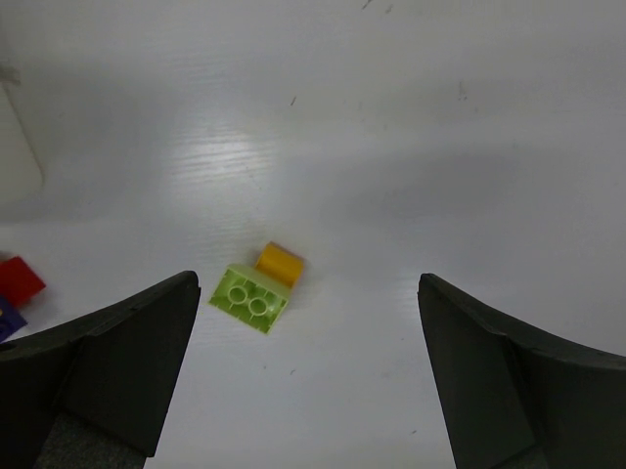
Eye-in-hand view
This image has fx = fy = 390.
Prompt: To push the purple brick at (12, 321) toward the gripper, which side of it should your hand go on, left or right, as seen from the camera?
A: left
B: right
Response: A

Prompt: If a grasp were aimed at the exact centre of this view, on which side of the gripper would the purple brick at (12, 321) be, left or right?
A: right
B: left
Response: B

